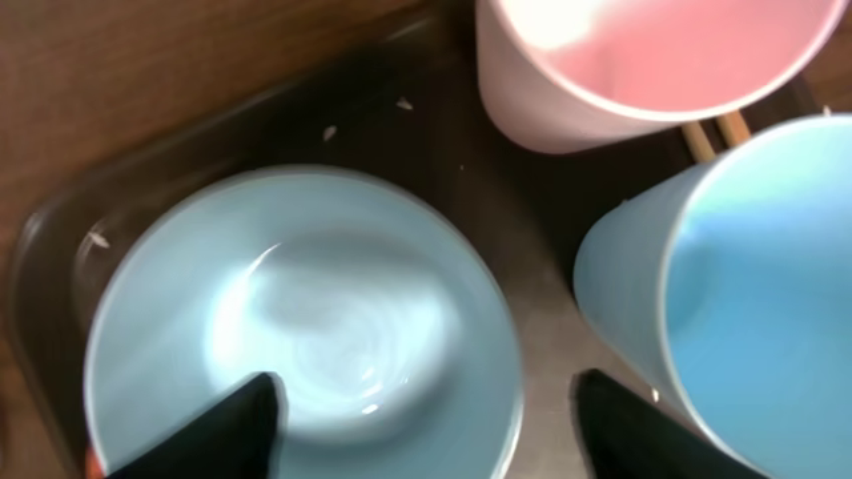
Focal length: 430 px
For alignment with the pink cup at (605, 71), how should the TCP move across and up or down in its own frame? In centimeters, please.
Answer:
right 6.8, then up 5.8
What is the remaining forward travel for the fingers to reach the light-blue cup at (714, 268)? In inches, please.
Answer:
2.6
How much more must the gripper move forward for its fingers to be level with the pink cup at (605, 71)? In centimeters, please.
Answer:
10.6
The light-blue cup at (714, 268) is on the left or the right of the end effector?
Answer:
right
